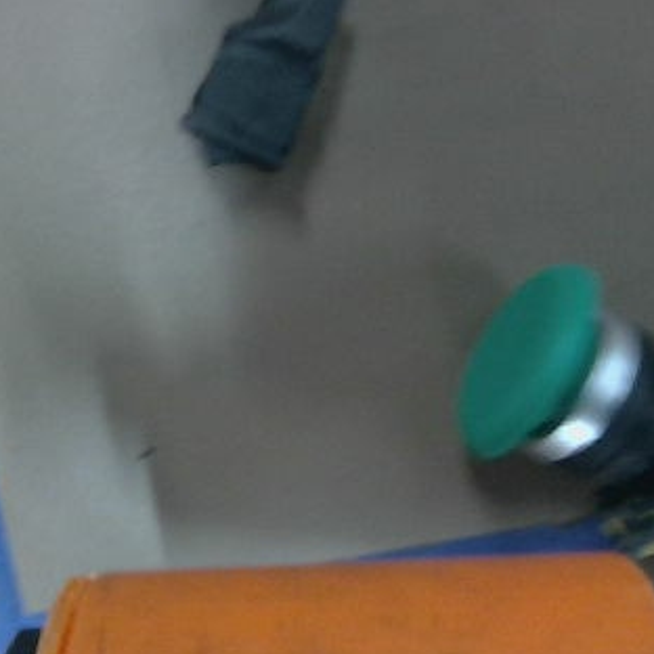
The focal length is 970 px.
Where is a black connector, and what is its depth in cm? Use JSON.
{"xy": [250, 103], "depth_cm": 18.0}
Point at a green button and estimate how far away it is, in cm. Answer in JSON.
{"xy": [531, 361], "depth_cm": 17.1}
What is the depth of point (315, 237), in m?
0.20
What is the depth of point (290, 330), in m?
0.20
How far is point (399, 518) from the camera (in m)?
0.21
